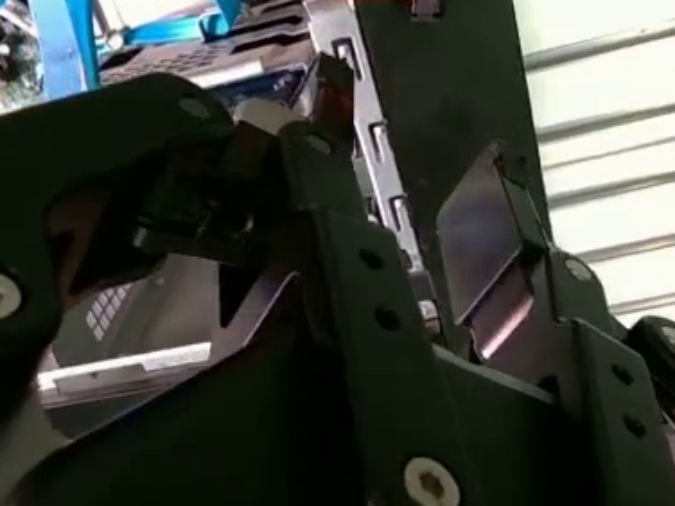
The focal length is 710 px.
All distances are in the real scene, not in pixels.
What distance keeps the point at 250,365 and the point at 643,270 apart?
1.203 feet

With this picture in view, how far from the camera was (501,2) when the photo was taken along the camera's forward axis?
0.16 meters

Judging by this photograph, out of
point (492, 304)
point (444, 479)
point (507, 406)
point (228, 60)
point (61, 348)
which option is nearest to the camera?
point (444, 479)

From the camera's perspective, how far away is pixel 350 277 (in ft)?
0.28

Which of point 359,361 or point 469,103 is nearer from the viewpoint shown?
point 359,361

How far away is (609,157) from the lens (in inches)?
14.27

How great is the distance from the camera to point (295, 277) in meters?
0.09

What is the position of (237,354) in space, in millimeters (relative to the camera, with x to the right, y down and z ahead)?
(-11, 11, 80)

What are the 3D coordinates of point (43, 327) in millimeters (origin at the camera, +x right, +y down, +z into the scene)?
(-27, 7, 67)

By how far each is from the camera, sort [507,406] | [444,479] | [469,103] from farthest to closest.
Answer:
1. [469,103]
2. [507,406]
3. [444,479]

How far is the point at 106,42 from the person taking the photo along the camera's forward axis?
0.27 metres

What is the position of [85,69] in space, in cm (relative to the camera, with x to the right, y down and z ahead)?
(-5.0, -3.7, 14.0)

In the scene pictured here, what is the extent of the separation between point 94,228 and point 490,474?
5.7 centimetres

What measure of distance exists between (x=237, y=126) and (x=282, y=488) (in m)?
0.06

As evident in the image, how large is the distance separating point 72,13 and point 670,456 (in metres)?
0.13

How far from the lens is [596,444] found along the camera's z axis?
0.266 ft

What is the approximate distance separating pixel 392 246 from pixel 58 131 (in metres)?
0.04

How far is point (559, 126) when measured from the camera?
356mm

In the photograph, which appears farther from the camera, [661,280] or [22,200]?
[661,280]

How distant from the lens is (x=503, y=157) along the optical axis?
14.3 cm

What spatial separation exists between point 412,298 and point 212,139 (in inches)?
1.53

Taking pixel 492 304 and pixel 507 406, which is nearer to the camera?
pixel 507 406

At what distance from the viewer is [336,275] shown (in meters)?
0.09
